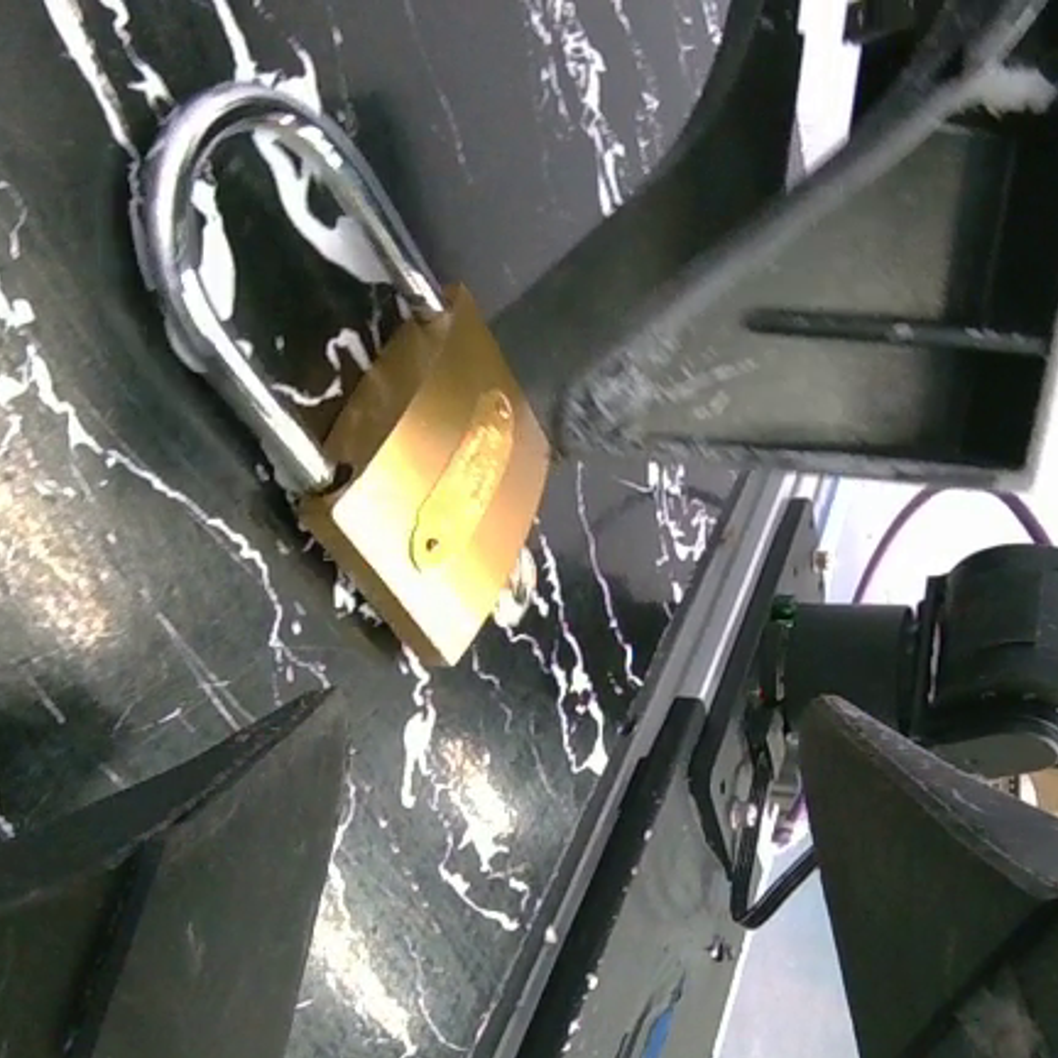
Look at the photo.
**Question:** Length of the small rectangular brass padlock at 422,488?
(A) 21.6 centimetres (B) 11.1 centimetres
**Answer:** B

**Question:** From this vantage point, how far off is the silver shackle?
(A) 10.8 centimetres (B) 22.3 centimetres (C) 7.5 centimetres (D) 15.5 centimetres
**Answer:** D

